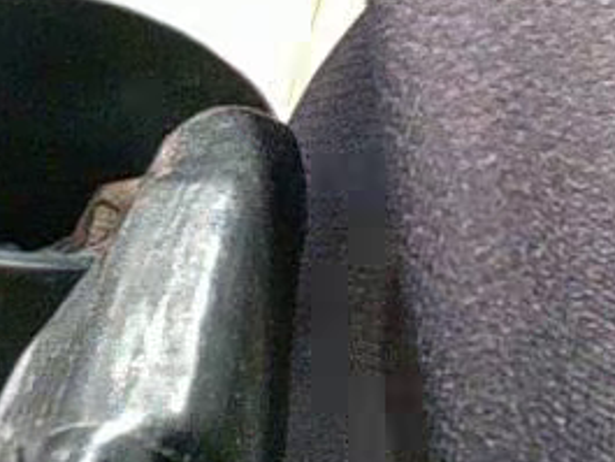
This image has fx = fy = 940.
What depth would a depth sensor at the camera report for the surface at (525,112)? Answer: The depth is 6.1 cm.
Can you tell how far the surface at (193,268) is from the camera? Answer: Depth: 6.6 cm.
Checking: how far is the surface at (449,330) from my camera right now? Answer: Depth: 6.1 cm.
